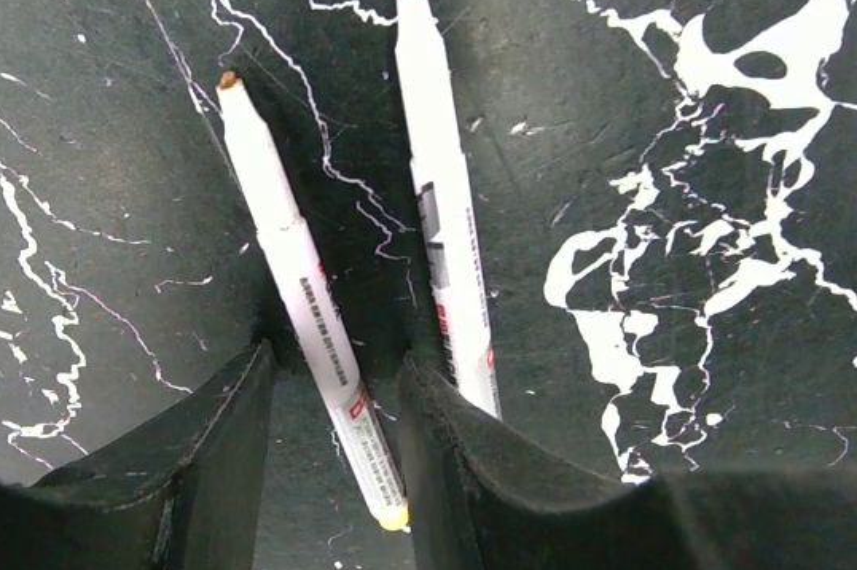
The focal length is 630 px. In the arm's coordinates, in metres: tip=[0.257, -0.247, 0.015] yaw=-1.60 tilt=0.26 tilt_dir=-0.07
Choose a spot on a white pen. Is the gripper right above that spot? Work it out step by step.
White pen: pixel (284, 238)
Going straight down, the gripper lands at: (331, 354)
Offset right in the picture ≈ -0.009 m
Offset up in the picture ≈ 0.037 m
Picture right, in the arm's axes = (cos(yaw), sin(yaw)) = (cos(-1.60), sin(-1.60)) = (-0.029, -1.000)
Picture up, in the arm's axes = (-sin(yaw), cos(yaw)) = (1.000, -0.029)
Move = offset right * picture right + offset up * picture up = -0.009 * (-0.029, -1.000) + 0.037 * (1.000, -0.029) = (0.037, 0.008) m
Target = tip + move = (0.257, -0.247) + (0.037, 0.008) = (0.294, -0.239) m
Length of the move = sqrt(0.037^2 + 0.008^2) = 0.038 m
Lined up (within 0.02 m)? 0.038 >= 0.02, so no
